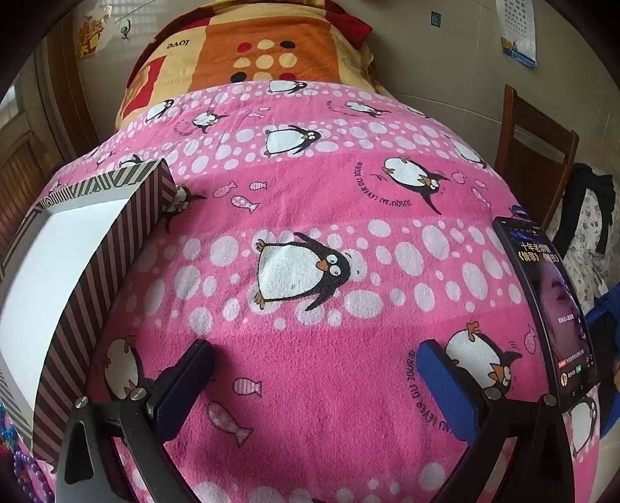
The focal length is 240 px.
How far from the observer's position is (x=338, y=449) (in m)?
0.078

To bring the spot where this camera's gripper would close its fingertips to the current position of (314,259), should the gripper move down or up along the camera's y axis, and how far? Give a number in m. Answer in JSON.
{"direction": "up", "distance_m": 0.045}

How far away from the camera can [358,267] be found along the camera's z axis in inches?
5.02

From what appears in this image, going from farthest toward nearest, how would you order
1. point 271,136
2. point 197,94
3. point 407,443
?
1. point 197,94
2. point 271,136
3. point 407,443

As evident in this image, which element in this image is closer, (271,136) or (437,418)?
(437,418)

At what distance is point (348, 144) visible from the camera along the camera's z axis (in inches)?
7.31

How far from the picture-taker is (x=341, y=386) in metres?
0.094

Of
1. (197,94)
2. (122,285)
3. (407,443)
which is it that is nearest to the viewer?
(407,443)

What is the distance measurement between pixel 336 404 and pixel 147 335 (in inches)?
4.09

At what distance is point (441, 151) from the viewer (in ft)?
0.601

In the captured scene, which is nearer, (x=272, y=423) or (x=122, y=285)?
(x=272, y=423)

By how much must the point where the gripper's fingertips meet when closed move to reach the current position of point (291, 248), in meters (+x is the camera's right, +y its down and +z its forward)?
(-0.012, -0.051, 0.007)

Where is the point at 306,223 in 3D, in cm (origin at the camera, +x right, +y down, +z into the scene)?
(-0.3, -3.1, 14.6)

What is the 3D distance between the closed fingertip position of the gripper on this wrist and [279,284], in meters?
0.037

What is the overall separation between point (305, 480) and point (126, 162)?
34.0 cm

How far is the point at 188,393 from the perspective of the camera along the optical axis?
76mm

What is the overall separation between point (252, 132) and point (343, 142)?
9.4cm

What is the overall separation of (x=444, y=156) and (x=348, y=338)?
0.629 feet

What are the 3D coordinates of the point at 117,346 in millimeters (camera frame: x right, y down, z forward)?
(-113, 42, 100)

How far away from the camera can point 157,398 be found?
6.0cm

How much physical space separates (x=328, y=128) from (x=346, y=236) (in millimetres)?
134

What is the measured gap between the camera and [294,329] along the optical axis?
0.109m

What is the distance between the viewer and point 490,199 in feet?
0.528

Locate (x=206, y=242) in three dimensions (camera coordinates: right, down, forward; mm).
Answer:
(-67, -21, 142)

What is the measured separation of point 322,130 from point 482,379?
0.761ft

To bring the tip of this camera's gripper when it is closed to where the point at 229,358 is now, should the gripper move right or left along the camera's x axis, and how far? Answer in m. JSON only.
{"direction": "left", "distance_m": 0.039}

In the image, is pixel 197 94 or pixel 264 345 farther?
pixel 197 94
